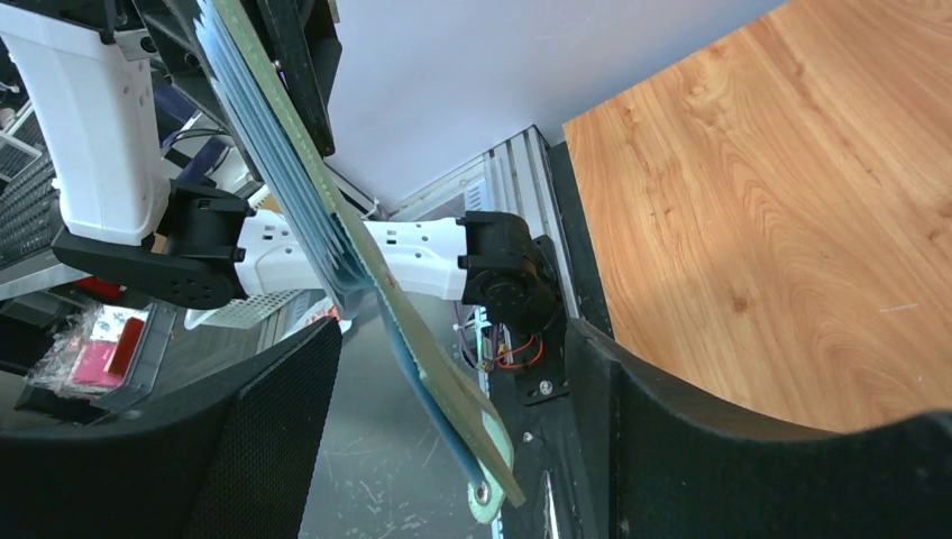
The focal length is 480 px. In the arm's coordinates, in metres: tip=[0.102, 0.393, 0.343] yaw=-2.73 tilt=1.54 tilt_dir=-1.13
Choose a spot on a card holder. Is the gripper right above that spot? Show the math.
Card holder: at (444, 387)
Where the gripper would land: (692, 514)
Gap right in the picture ≈ 0.014 m (as if seen from straight overhead; perspective puts the point's pixel left of the landing spot)
Gap up in the picture ≈ -0.030 m (as if seen from straight overhead; perspective puts the point's pixel above the landing spot)
Picture right, in the arm's axes = (cos(yaw), sin(yaw)) = (cos(-2.73), sin(-2.73)) = (-0.916, -0.400)
Picture up, in the arm's axes = (-sin(yaw), cos(yaw)) = (0.400, -0.916)
Move = gap right × picture right + gap up × picture up = 0.014 × (-0.916, -0.400) + (-0.030) × (0.400, -0.916) = (-0.025, 0.022) m
Goal = tip + move = (0.102, 0.393) + (-0.025, 0.022) = (0.077, 0.415) m
Length of the move = √((-0.025)² + 0.022²) = 0.033 m
Lined up (within 0.02 m)? 0.033 ≥ 0.02, so no
